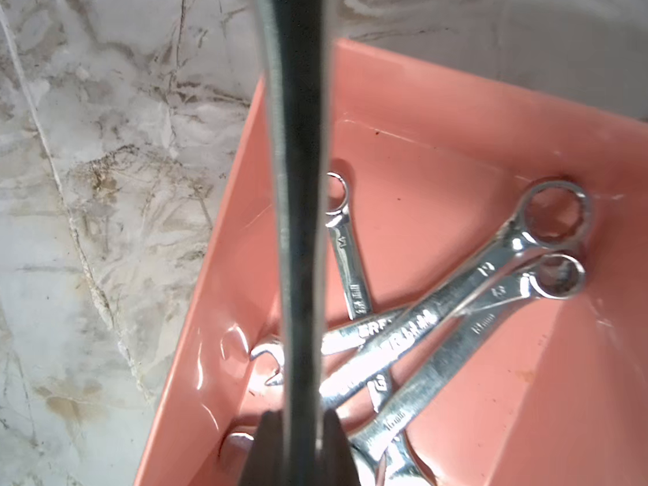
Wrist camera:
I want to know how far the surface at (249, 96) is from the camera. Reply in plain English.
Close to 22.4 cm.
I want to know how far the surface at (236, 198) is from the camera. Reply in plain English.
Close to 14.3 cm.
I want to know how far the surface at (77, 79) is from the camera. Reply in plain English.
Close to 24.9 cm.
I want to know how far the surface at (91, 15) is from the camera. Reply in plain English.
Close to 24.3 cm.
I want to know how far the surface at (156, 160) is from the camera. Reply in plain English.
Close to 24.0 cm.
